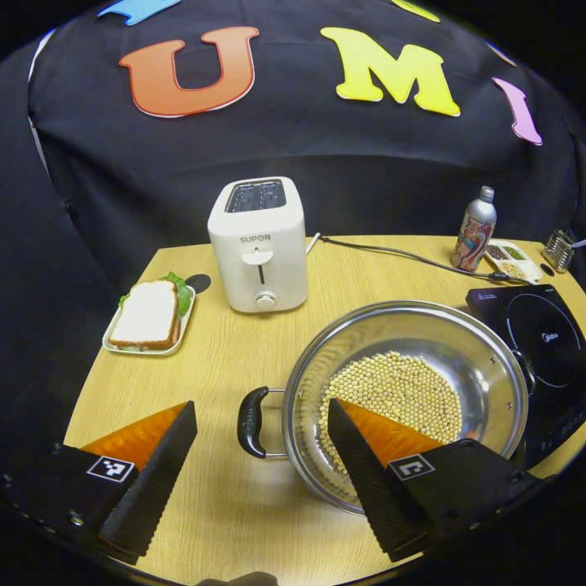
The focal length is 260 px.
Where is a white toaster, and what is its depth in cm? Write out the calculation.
Position in the image: (255, 222)
Endpoints: (213, 249), (304, 241)
Apparent size = √((304 - 213)² + (249 - 241)²) = 91 px
Actual size ≈ 11.1 cm
Depth = focal length · actual size / apparent size = 260 · 11.1 / 91 = 31.7 cm
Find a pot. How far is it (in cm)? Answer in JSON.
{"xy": [418, 328], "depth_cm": 27.0}
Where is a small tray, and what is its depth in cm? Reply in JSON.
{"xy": [115, 348], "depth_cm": 32.5}
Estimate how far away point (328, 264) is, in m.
0.46
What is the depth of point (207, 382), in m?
0.30
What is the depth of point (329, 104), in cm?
46.2
